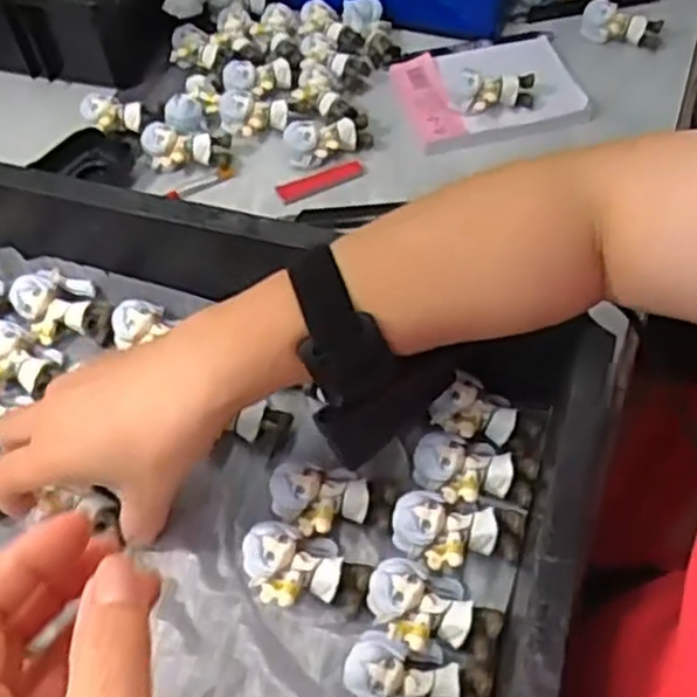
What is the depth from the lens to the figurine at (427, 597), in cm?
39.6
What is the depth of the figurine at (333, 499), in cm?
43.2
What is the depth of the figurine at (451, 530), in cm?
42.1
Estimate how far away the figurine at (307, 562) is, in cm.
41.0
